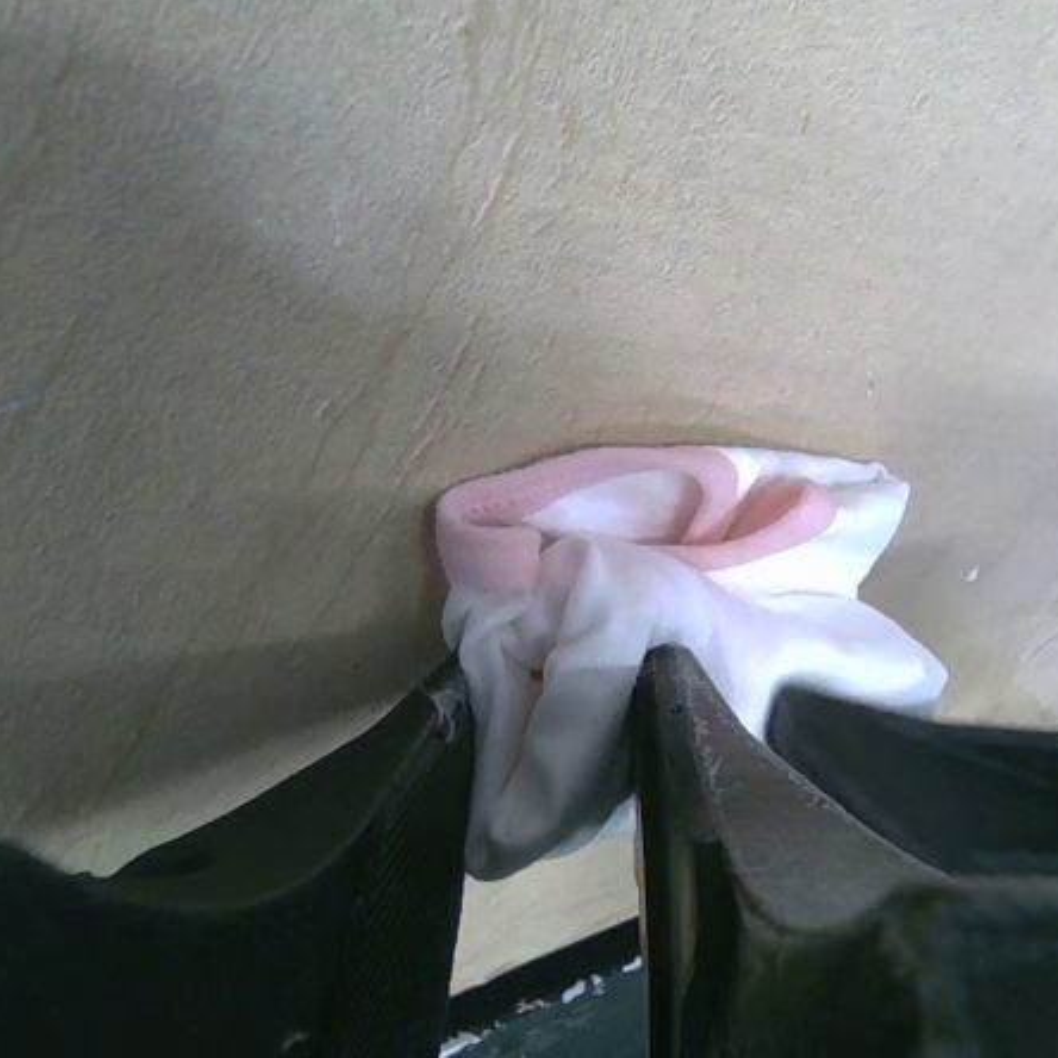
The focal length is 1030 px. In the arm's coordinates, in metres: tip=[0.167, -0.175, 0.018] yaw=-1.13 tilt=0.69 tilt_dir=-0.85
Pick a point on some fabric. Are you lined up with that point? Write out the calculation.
Fabric: at (704, 546)
Where the gripper would land if lowered straight down: (578, 669)
Error right in the image ≈ 0.025 m
Error up in the image ≈ 0.008 m
Image right, in the arm's axes = (cos(yaw), sin(yaw)) = (cos(-1.13), sin(-1.13)) = (0.427, -0.904)
Image up, in the arm's axes = (-sin(yaw), cos(yaw)) = (0.904, 0.427)
Move = error right × image right + error up × image up = 0.025 × (0.427, -0.904) + 0.008 × (0.904, 0.427) = (0.018, -0.019) m
Goal = tip + move = (0.167, -0.175) + (0.018, -0.019) = (0.185, -0.194) m
Length of the move = √(0.018² + (-0.019)²) = 0.026 m
Lined up (within 0.02 m)? 0.026 ≥ 0.02, so no
